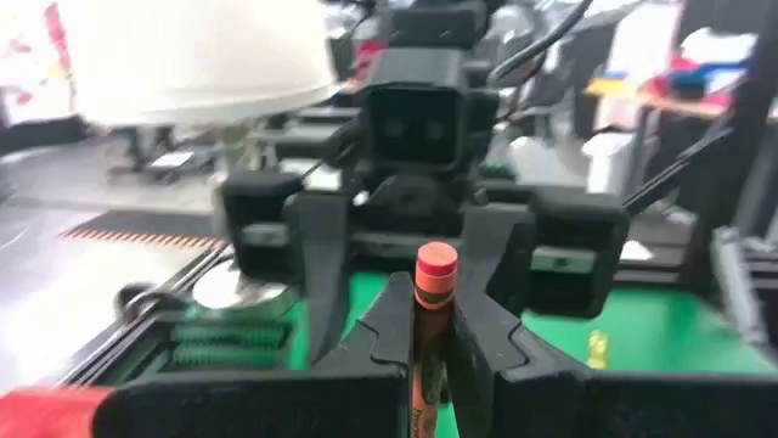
**Question:** how far is the orange crayon off the gripper line vertically in the hand cam
Measure in millimeters.
**Answer:** Up 18 mm

